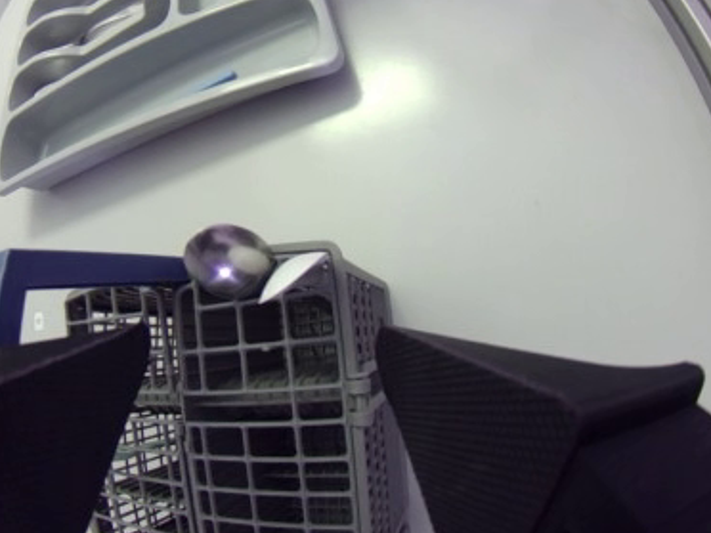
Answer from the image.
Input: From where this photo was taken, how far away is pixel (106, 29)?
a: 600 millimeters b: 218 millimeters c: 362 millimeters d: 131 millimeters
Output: c
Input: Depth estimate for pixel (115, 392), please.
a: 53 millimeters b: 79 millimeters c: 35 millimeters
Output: b
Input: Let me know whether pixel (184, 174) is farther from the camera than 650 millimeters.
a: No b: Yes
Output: a
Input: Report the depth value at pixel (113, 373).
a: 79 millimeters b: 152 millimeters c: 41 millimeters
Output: a
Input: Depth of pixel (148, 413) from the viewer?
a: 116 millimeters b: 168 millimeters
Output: b
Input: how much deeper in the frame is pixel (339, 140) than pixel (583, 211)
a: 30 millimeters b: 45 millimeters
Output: b
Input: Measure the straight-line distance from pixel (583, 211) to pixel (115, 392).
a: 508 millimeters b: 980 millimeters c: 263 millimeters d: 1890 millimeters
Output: c
